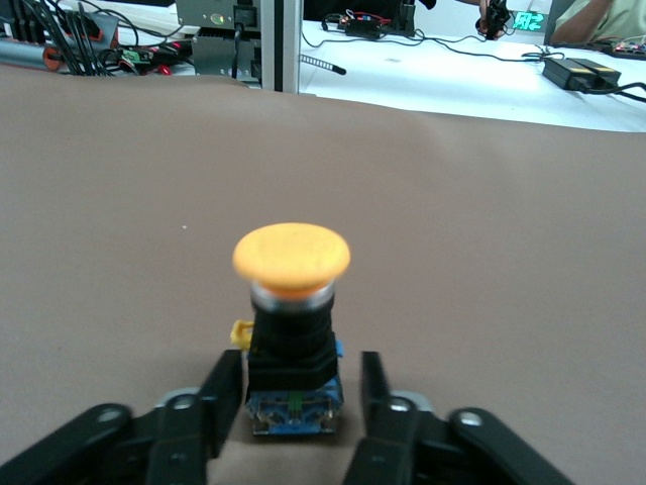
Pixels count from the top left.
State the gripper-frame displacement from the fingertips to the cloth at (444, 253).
8.9 cm to the right, 5.0 cm up and 10.0 cm forward

